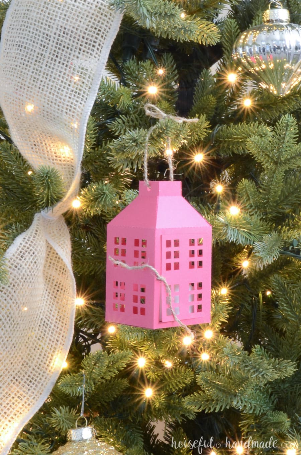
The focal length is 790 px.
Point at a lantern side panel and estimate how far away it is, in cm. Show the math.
Pixel: (130, 282)
Edges: (128, 226), (132, 325)
Apparent span = √((132 - 128)² + (325 - 226)²) = 99 px
True span ≈ 7.4 cm
Distance from the camera = focal length · true span / apparent span = 790 · 7.4 / 99 = 59.1 cm
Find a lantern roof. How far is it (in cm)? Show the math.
Pixel: (160, 208)
Edges: (115, 216), (196, 210)
Apparent span = √((196 - 115)² + (216 - 210)²) = 81 px
True span ≈ 6.1 cm
Distance from the camera = focal length · true span / apparent span = 790 · 6.1 / 81 = 59.5 cm
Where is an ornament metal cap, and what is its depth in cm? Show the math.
Pixel: (81, 433)
Edges: (67, 435), (95, 430)
Apparent span = √((95 - 67)² + (435 - 430)²) = 28 px
True span ≈ 2.3 cm
Distance from the camera = focal length · true span / apparent span = 790 · 2.3 / 28 = 64.9 cm
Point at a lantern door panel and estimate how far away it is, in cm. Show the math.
Pixel: (186, 275)
Edges: (183, 320), (188, 233)
Apparent span = √((188 - 183)² + (320 - 233)²) = 87 px
True span ≈ 6.6 cm
Distance from the camera = focal length · true span / apparent span = 790 · 6.6 / 87 = 59.9 cm
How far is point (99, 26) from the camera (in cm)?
63.2
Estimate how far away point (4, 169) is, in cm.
65.3
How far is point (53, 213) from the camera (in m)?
0.65
